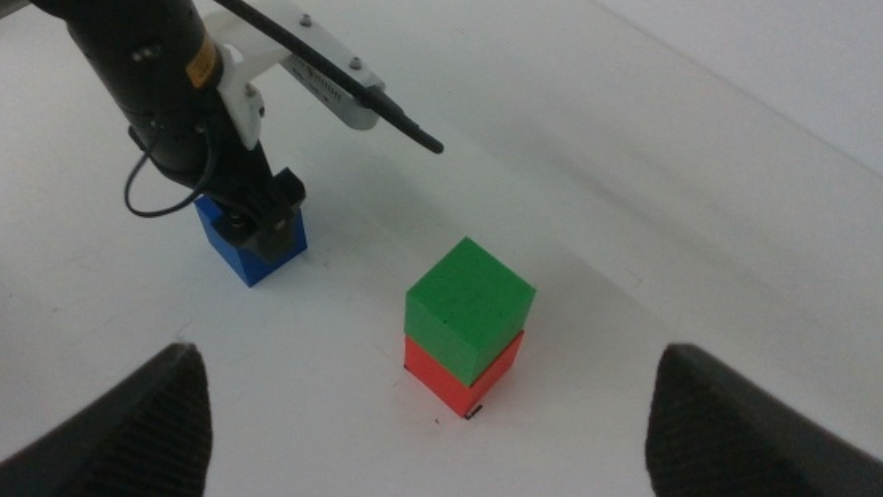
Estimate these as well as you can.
Q: In a straight line, how far is the green cube from the fingertips?
(A) 26.2 centimetres
(B) 6.4 centimetres
(C) 13.0 centimetres
A: (A)
